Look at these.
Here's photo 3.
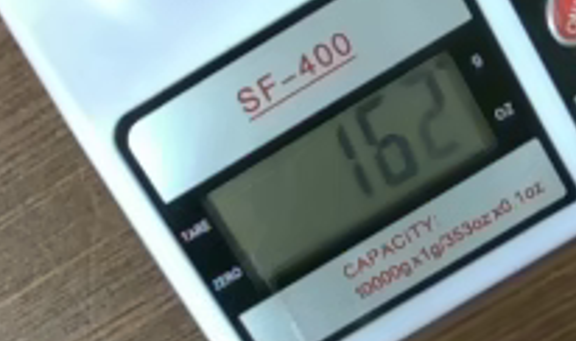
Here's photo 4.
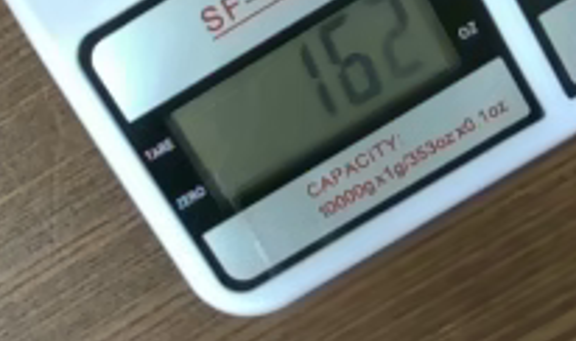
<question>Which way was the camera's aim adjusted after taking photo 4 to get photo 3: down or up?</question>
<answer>Up.</answer>
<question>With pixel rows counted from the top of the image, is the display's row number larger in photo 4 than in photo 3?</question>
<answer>No.</answer>
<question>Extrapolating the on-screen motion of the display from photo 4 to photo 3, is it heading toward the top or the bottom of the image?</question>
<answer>The bottom.</answer>
